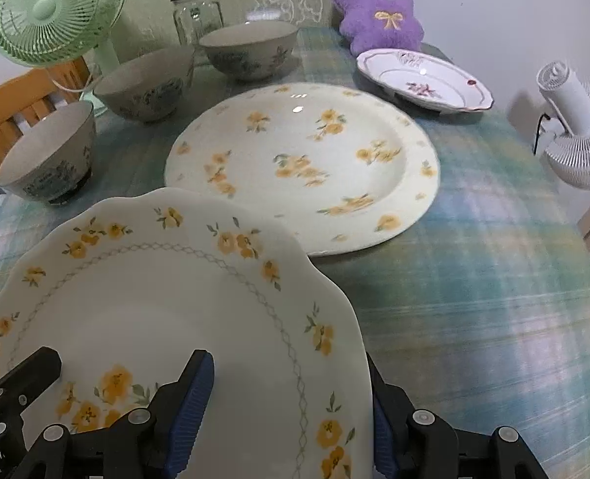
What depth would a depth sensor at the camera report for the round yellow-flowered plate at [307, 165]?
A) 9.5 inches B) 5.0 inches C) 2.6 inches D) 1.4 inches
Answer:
A
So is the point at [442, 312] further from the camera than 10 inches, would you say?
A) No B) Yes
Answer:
A
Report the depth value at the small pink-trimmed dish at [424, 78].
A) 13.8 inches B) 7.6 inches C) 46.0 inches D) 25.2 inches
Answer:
A
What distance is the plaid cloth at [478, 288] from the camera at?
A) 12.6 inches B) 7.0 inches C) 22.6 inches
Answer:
B
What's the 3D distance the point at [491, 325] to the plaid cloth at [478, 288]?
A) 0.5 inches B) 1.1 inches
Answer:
B
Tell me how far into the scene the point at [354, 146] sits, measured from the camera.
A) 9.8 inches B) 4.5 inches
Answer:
A
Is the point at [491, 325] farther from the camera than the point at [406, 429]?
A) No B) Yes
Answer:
B
